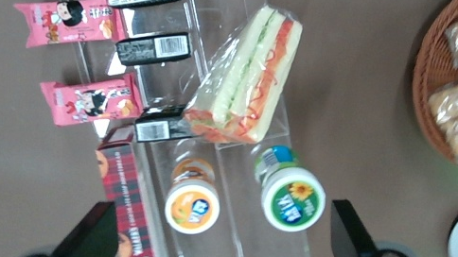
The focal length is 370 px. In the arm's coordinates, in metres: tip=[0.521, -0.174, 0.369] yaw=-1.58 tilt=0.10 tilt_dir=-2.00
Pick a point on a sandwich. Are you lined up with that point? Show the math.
Sandwich: at (232, 106)
Where the gripper would land: (223, 124)
Error right in the image ≈ 0.007 m
Error up in the image ≈ 0.012 m
Image right, in the arm's axes = (cos(yaw), sin(yaw)) = (cos(-1.58), sin(-1.58)) = (-0.009, -1.000)
Image up, in the arm's axes = (-sin(yaw), cos(yaw)) = (1.000, -0.009)
Move = error right * image right + error up * image up = 0.007 * (-0.009, -1.000) + 0.012 * (1.000, -0.009) = (0.012, -0.007) m
New position = tip + move = (0.521, -0.174) + (0.012, -0.007) = (0.533, -0.181) m
Distance to move = sqrt(0.012^2 + (-0.007)^2) = 0.014 m
Lined up (within 0.02 m)? 0.014 < 0.02, so yes
